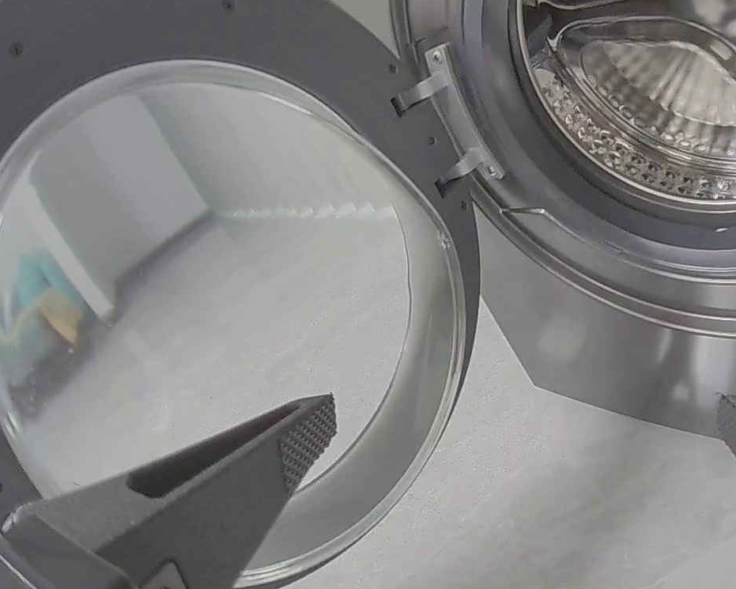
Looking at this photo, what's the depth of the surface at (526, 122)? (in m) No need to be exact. 0.31 m.
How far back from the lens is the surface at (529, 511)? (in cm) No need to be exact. 51 cm.
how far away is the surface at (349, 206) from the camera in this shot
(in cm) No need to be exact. 182 cm.
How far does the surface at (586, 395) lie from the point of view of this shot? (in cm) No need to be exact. 53 cm.
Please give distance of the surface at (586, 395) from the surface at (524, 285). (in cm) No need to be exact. 22 cm.
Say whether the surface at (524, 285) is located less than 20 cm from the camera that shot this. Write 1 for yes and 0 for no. 0
